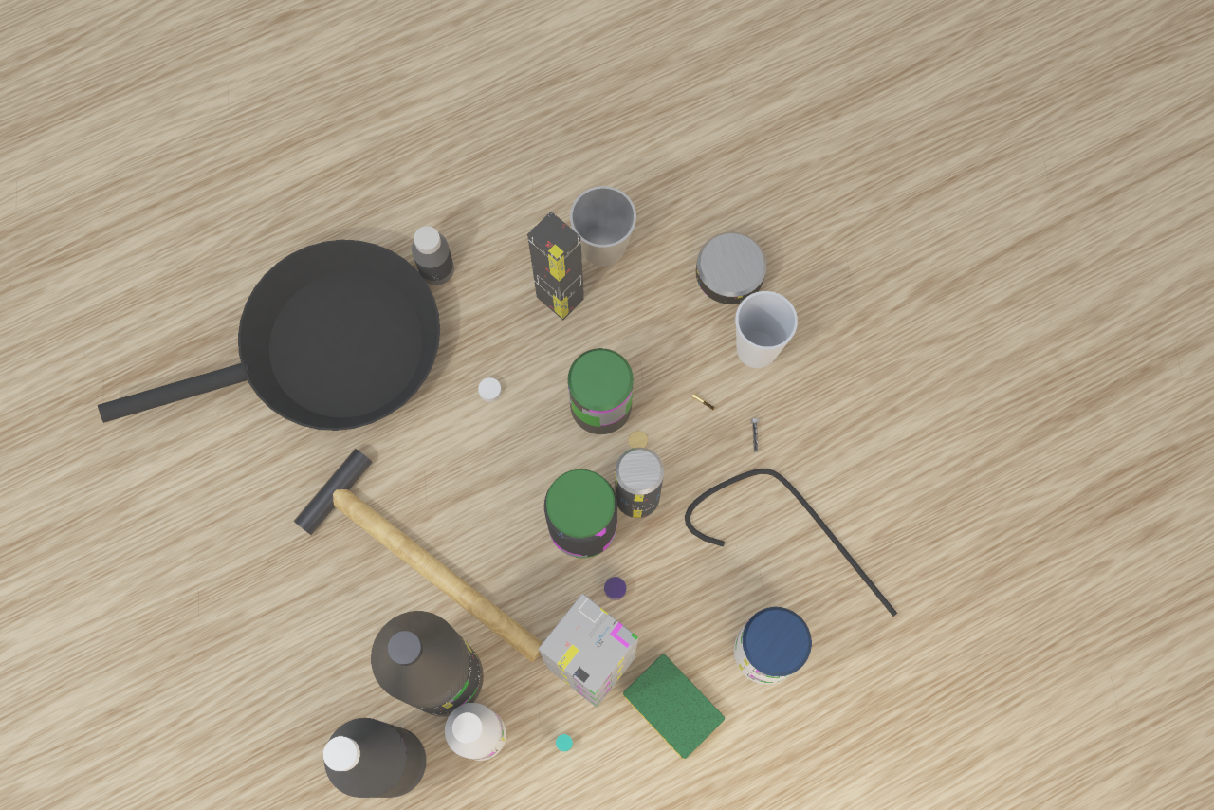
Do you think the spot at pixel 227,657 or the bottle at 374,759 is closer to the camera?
The bottle at 374,759
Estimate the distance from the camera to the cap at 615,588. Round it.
5ft
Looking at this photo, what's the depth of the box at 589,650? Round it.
4ft
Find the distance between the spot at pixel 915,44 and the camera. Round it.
6ft
